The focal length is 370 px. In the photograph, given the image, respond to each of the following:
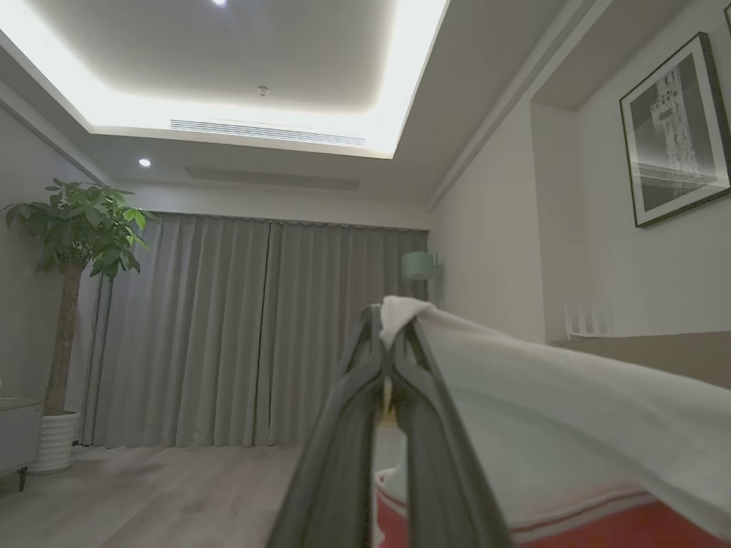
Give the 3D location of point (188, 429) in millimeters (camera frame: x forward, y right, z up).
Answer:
(3125, -1491, -1314)

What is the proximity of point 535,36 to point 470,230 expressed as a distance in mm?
1218

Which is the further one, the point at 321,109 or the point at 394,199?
the point at 394,199

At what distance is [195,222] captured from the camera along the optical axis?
138.62 inches

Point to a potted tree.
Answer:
(71, 304)

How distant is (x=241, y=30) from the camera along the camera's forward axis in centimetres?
208.0

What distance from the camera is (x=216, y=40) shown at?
7.082ft

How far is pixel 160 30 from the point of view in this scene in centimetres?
209.0

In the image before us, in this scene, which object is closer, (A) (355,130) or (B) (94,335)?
(A) (355,130)

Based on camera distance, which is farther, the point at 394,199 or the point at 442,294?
the point at 394,199

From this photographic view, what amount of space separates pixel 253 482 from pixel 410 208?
2720 millimetres

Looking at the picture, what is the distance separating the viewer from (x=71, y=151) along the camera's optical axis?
2.835 metres

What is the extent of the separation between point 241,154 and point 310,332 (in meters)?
1.616

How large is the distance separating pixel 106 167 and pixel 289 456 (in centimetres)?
286.8

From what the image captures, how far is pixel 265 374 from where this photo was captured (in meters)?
3.304

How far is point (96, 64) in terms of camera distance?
2341mm

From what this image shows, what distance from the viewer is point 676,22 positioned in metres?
1.366

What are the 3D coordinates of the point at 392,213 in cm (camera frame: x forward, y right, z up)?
(372.4, 27.1, 60.4)
